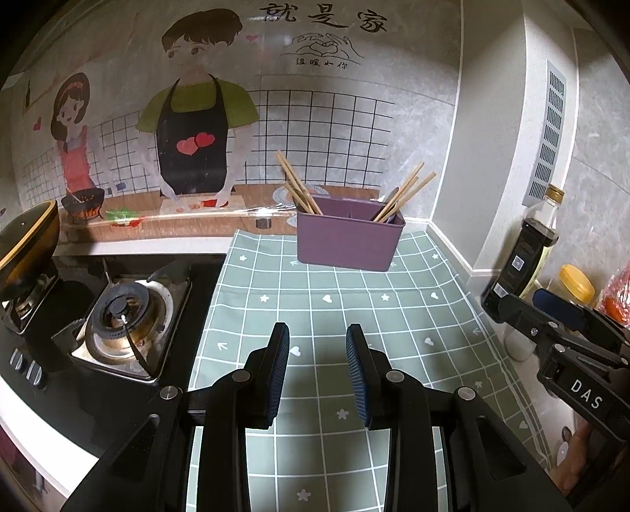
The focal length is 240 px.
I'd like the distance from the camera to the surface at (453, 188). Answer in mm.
The camera is 438 mm from the surface at (453, 188).
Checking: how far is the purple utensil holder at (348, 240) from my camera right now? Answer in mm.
I'd estimate 415 mm.
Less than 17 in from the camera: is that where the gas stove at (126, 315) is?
yes
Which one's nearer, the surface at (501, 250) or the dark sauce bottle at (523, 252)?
The dark sauce bottle at (523, 252) is nearer.
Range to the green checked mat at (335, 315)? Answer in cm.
I'd estimate 35.8 cm.
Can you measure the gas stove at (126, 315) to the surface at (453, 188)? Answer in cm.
Approximately 64.3 cm.
